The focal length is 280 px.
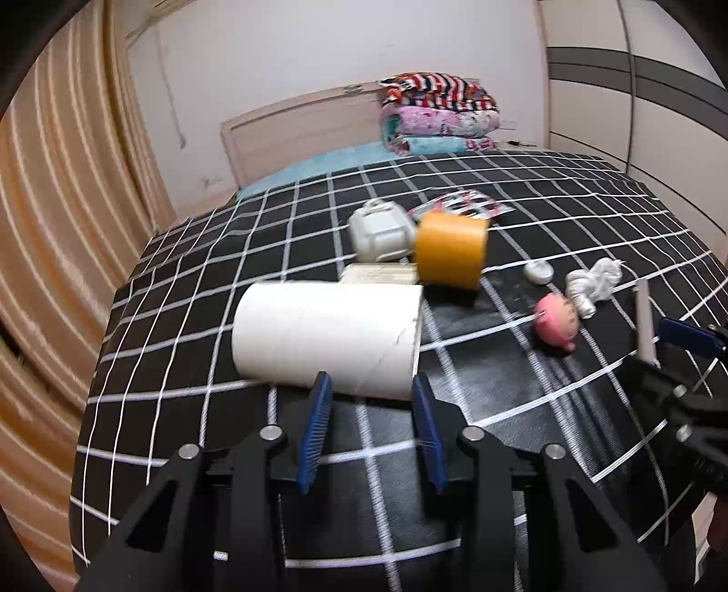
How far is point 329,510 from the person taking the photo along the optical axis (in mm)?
99

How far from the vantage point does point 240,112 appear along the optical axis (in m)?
1.330

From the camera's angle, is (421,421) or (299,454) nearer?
(299,454)

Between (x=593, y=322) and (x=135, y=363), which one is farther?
(x=135, y=363)

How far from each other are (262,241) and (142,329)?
15.8 centimetres

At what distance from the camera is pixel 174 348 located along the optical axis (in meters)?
0.181

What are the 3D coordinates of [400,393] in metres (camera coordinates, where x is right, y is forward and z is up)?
(0.013, 0.125, -0.038)

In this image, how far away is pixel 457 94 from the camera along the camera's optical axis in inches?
44.91

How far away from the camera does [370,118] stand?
1.521m

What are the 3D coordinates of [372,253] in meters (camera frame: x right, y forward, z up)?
(0.001, 0.205, 0.043)

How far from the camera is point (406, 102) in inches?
45.17

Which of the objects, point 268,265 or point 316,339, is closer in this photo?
point 316,339

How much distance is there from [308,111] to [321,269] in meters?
1.763

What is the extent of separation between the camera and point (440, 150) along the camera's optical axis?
4.329 ft

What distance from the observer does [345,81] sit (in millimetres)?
1321

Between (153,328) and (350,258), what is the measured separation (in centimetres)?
19.8

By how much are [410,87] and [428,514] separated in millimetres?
1581

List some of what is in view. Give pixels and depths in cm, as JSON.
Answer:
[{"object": "white cardboard tube", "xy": [328, 336], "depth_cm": 12.6}, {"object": "black checked bedspread", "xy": [522, 410], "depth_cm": 11.7}, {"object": "white container", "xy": [382, 229], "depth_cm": 20.6}]
